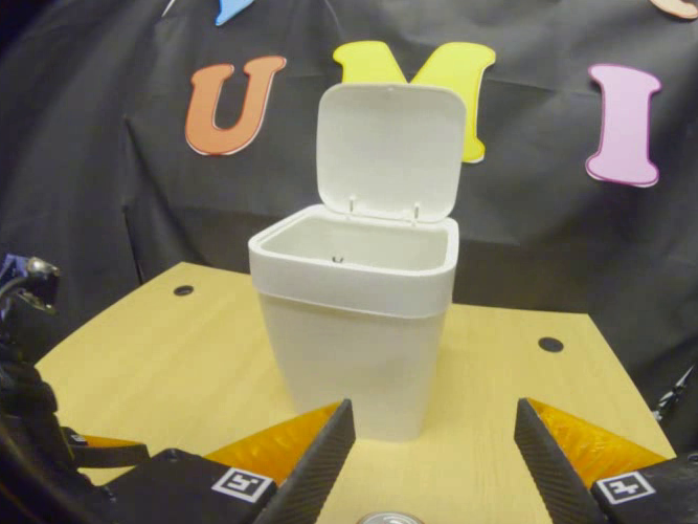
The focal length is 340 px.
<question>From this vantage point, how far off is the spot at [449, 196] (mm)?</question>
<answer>Estimated at 394mm.</answer>
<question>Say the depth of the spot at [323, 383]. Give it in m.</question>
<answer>0.326m or so.</answer>
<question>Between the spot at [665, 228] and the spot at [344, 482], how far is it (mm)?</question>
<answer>Around 773mm, point to point.</answer>
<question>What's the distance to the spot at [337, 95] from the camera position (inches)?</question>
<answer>14.4in.</answer>
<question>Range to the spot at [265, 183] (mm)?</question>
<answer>I'd estimate 775mm.</answer>
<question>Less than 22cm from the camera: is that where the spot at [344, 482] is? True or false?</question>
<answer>false</answer>
